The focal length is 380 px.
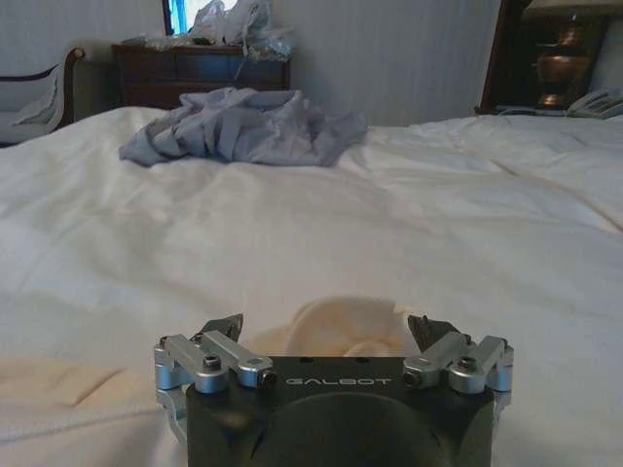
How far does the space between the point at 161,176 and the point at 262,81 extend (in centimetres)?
220.2

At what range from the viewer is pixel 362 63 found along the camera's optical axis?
3.014 m

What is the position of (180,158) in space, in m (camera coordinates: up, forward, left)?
(0.149, 0.723, 0.240)

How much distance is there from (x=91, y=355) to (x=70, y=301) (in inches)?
2.64

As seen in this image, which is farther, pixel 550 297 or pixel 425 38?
pixel 425 38

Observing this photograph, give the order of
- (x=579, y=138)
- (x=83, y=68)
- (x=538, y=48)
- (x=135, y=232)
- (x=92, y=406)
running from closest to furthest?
(x=92, y=406) < (x=135, y=232) < (x=579, y=138) < (x=83, y=68) < (x=538, y=48)

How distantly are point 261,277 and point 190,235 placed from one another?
0.116 m

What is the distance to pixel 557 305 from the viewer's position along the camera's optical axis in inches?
12.07

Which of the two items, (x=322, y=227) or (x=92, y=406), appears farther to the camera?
(x=322, y=227)

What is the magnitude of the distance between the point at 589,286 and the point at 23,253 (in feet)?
1.676

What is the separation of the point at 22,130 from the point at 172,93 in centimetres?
97.8

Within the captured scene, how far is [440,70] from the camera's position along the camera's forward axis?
9.986ft

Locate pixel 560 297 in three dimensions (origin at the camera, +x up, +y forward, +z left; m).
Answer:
(-0.051, 0.316, -0.212)

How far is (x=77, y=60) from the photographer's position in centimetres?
229.1

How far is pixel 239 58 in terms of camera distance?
2.525 m

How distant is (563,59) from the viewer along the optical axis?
1.782m

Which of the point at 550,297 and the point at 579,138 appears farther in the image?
the point at 579,138

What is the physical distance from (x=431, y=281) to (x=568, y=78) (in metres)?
2.031

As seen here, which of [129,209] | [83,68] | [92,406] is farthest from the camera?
[83,68]

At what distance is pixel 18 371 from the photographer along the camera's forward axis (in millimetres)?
237

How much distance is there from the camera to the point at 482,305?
30.7 centimetres

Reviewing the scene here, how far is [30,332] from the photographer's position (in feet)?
0.872

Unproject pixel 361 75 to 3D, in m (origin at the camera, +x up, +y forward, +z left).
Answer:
(1.294, 3.052, -0.439)
